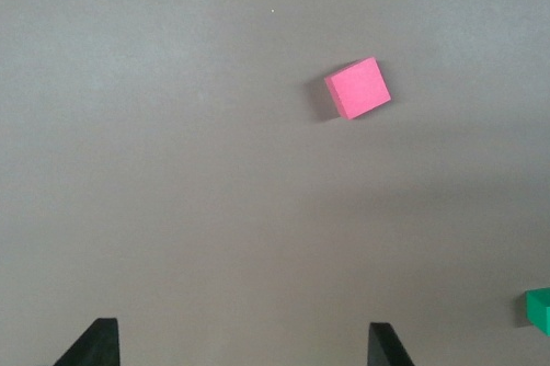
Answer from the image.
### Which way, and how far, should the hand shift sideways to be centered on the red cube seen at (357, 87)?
Right: 11.9cm.

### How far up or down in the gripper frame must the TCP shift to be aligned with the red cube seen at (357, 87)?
Up: 15.3cm.

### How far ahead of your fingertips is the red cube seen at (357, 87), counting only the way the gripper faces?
38.3cm.

